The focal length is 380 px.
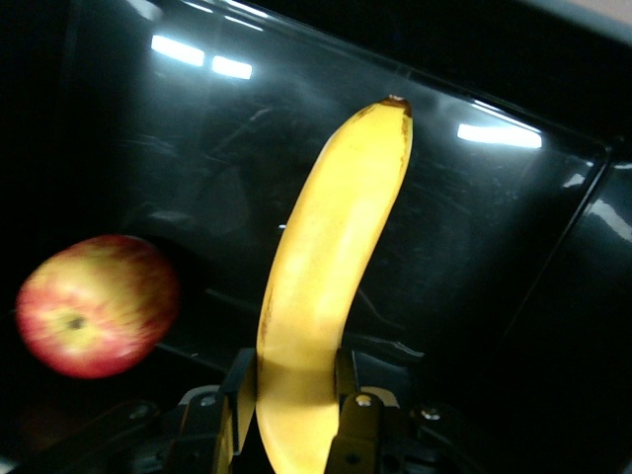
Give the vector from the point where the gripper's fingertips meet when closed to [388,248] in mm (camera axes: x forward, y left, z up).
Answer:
(60, -51, 58)

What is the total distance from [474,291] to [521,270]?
0.095ft

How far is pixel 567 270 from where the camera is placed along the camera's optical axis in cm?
20.3

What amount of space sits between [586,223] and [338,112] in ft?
0.471

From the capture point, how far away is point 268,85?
20.6cm

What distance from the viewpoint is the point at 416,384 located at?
0.247m

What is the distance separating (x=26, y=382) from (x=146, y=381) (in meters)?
0.062

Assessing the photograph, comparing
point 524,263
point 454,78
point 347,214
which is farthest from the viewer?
point 524,263

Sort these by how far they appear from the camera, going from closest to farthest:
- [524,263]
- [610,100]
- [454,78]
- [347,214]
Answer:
[347,214] < [610,100] < [454,78] < [524,263]

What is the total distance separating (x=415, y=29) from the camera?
0.158m

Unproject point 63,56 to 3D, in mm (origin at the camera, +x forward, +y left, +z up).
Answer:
(209, 141, 102)

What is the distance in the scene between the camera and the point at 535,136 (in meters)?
0.199

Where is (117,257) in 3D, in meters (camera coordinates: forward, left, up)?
(0.193, 0.103, -0.008)

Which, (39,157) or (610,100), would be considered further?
(39,157)

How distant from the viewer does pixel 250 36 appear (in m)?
0.200

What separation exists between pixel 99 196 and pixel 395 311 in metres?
0.196

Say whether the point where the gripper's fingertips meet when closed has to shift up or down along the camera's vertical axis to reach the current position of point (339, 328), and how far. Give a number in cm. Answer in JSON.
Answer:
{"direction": "up", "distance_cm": 3.0}

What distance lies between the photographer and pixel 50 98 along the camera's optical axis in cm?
21.3

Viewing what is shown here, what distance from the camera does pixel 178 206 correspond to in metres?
0.231

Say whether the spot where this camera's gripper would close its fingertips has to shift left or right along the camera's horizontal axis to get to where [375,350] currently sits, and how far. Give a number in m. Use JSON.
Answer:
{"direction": "right", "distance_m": 0.046}

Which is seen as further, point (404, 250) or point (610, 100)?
point (404, 250)

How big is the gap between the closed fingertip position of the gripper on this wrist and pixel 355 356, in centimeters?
9.0

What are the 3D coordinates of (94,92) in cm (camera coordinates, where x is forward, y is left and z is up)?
(21.7, 12.8, 8.5)

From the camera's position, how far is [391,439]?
0.350ft

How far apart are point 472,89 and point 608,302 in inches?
4.75

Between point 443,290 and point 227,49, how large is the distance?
0.598 feet
